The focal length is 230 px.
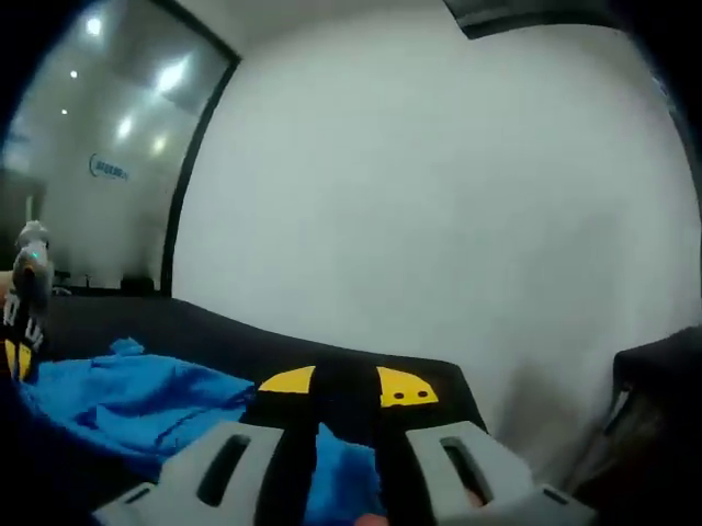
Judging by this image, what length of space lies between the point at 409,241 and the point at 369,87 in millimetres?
612

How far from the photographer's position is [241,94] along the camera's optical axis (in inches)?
36.08

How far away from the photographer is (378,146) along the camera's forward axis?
65.7cm

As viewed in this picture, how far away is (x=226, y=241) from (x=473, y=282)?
857 mm

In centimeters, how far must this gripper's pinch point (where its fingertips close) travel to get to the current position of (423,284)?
50.0

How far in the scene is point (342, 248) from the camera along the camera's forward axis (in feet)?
2.19

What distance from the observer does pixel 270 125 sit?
808mm

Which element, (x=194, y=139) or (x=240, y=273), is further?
(x=194, y=139)

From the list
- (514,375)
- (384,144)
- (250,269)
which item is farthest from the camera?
(250,269)

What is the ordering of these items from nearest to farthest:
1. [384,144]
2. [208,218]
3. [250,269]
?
[384,144], [250,269], [208,218]

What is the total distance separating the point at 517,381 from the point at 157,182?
165.3cm

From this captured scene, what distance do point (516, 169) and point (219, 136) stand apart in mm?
1265

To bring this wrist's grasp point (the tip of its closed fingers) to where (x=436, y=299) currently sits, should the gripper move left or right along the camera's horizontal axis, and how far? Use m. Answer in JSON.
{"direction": "right", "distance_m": 0.219}

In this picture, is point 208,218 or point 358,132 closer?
point 358,132

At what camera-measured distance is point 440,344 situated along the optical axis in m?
0.56

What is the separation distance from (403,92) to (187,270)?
1.16m

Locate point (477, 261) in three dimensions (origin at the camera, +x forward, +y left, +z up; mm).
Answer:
(550, -342, 1)

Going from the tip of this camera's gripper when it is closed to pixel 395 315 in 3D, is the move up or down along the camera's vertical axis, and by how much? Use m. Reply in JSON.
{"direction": "down", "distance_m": 0.088}

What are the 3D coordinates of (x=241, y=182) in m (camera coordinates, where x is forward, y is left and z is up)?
(0.820, 0.426, 0.317)

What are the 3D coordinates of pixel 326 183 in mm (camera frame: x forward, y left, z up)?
(701, 70, 247)

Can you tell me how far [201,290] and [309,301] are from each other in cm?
53.9

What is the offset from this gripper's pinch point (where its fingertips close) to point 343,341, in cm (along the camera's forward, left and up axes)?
(51.7, 2.5, -17.4)

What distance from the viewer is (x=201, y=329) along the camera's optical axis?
56.9 cm

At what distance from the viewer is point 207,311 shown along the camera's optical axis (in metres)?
0.80

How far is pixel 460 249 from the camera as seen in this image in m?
0.57

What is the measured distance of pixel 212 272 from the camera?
2.729 ft

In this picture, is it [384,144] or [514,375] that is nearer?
[514,375]
